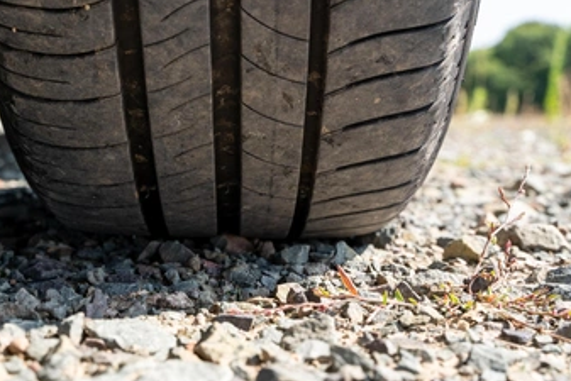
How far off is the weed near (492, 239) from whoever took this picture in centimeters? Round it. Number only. 34
